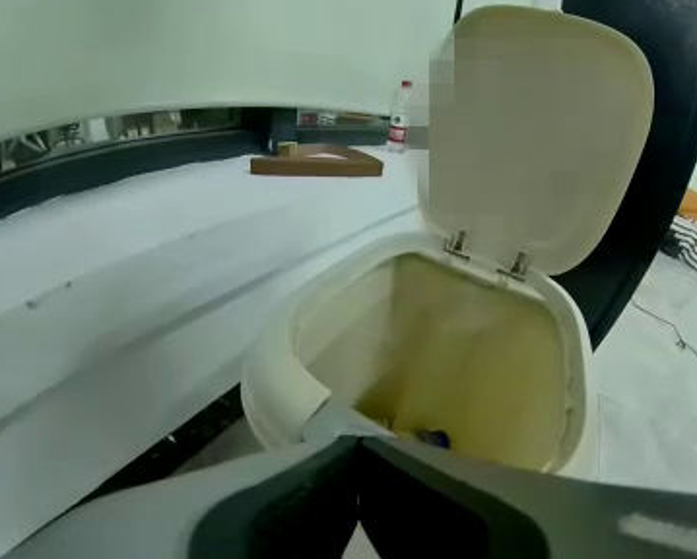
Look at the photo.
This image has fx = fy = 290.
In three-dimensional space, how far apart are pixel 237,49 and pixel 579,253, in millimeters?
Around 571 mm.
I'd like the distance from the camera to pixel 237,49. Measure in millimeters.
411 mm.
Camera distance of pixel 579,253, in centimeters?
24 cm, roughly.
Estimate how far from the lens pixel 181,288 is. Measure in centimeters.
It's 30 cm away.
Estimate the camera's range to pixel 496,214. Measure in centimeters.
Roughly 27 cm from the viewpoint.
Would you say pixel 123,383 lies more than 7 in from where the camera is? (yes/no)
yes
